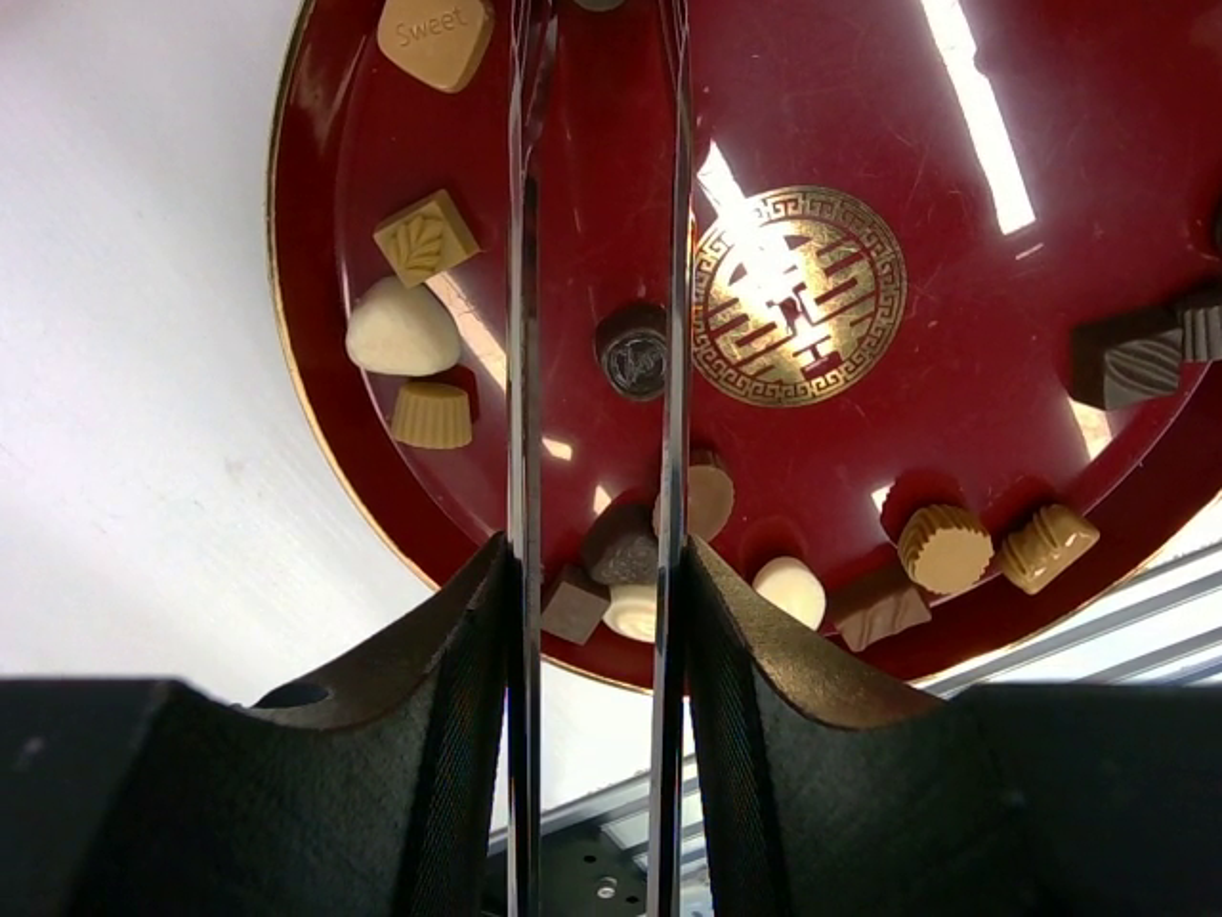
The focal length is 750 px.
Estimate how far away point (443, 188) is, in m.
0.216
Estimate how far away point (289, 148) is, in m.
0.192
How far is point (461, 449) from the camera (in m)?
0.260
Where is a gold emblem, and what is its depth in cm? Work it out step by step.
Pixel: (799, 287)
Edge pixels: (800, 188), (800, 405)
Apparent span = 405 − 188 = 217 px
Actual span ≈ 6.9 cm
Distance from the camera = focal length × actual span ÷ apparent span = 750 × 6.9 ÷ 217 = 23.8 cm
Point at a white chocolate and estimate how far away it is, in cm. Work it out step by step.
Pixel: (401, 329)
Edge pixels: (348, 326), (455, 326)
Apparent span = 455 − 348 = 107 px
Actual span ≈ 3.1 cm
Distance from the camera = focal length × actual span ÷ apparent span = 750 × 3.1 ÷ 107 = 21.7 cm
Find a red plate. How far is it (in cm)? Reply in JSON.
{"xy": [1016, 153], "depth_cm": 20.9}
